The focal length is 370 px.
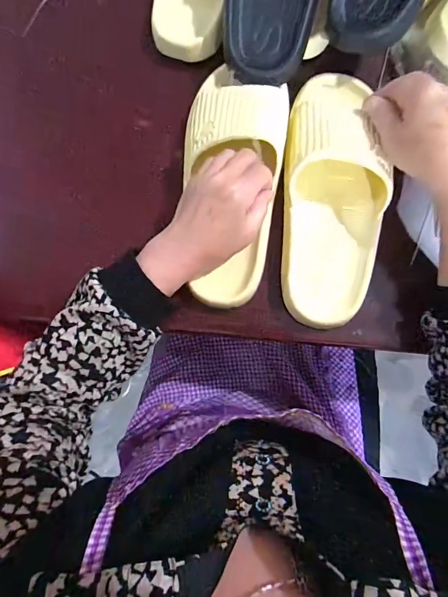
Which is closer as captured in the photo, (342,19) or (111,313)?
(111,313)

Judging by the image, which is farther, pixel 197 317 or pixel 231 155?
pixel 197 317

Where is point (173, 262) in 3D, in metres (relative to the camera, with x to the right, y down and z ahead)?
(-0.045, -0.032, 0.326)

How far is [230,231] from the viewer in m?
0.32

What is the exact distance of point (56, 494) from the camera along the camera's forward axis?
0.856 ft

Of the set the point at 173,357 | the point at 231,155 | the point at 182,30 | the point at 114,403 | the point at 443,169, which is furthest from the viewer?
the point at 114,403

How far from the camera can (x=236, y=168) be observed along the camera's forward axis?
336 mm

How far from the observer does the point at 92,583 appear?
0.592 ft

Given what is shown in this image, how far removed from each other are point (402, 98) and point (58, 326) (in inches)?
14.70

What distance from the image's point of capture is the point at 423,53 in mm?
390

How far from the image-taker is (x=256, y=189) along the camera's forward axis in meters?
0.33

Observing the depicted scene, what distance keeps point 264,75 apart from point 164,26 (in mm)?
136

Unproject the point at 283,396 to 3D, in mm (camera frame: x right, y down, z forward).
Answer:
(93, 151, 564)

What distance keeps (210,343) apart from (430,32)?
0.48m

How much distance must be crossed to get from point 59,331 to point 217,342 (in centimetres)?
31.6

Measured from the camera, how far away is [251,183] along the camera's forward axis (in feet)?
1.08

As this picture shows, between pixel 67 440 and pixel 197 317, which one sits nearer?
pixel 67 440

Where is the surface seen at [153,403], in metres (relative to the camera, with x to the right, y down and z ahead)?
(-0.114, 0.171, 0.593)

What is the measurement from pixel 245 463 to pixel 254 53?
15.27 inches

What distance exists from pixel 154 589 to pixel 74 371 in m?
0.20

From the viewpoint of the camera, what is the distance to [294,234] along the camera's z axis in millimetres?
365

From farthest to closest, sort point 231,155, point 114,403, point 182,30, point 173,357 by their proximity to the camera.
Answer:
point 114,403
point 173,357
point 182,30
point 231,155

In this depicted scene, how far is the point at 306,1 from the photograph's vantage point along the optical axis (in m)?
0.36
